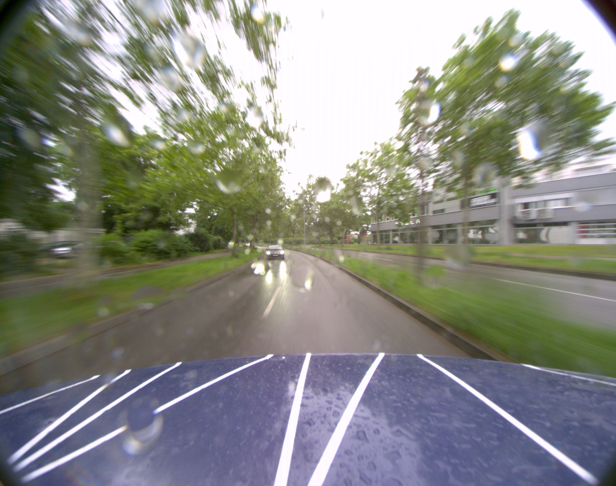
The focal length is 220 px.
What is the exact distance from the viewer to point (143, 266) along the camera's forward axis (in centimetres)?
1567

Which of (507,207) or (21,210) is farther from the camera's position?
(507,207)

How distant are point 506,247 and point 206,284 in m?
26.6

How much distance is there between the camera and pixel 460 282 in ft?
27.6

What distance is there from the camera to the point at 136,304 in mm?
5661

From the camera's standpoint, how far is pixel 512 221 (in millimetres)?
26748

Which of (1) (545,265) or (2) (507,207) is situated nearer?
(1) (545,265)

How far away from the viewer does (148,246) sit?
18.0 meters

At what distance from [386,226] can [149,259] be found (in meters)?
39.9

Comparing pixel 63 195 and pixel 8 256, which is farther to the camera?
pixel 63 195

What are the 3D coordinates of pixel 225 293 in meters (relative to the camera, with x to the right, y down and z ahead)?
(-3.00, 1.73, 7.73)

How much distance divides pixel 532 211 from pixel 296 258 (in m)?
31.9

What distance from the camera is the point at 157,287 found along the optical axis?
786cm

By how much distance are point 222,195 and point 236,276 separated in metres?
7.94

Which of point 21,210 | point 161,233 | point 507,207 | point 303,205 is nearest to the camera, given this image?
point 21,210

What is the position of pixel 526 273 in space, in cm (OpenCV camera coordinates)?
(962, 126, 957)

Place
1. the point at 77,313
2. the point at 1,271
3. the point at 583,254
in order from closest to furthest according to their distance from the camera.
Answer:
1. the point at 77,313
2. the point at 1,271
3. the point at 583,254

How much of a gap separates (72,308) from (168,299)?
77.3 inches

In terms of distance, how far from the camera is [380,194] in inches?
1072

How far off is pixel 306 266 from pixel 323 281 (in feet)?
19.6

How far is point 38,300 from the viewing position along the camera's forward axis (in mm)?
6133

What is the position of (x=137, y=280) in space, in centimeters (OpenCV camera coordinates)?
(-745, 151, 937)

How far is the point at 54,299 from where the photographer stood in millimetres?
5417
